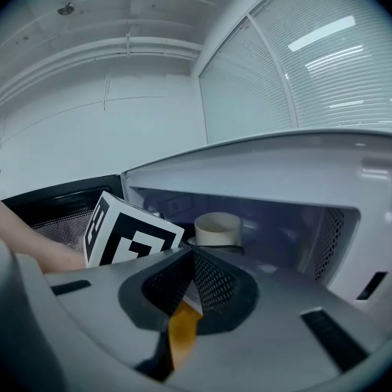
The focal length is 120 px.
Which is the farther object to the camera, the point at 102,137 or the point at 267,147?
the point at 102,137

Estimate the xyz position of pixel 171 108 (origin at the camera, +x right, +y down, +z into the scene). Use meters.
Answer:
(-0.391, -1.395, 1.564)

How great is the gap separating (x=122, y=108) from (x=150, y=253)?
2099mm

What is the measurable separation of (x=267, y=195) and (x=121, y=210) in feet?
0.311

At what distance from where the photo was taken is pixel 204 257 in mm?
85

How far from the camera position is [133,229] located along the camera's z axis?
80 mm

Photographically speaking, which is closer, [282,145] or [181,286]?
[282,145]

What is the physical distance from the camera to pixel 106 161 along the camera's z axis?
1.330m

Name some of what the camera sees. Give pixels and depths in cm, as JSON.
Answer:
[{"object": "cup", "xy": [218, 227], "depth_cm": 22.6}]

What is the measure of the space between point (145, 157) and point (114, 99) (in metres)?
1.108

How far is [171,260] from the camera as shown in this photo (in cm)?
7.8

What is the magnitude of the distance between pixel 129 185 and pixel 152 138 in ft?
5.419

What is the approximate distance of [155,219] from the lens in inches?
3.60

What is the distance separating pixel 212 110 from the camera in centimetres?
129.1

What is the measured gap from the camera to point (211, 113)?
1320 mm

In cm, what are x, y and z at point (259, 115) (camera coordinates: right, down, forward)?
(52.0, -65.3, 76.1)

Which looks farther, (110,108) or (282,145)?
(110,108)

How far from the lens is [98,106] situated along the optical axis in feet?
3.682
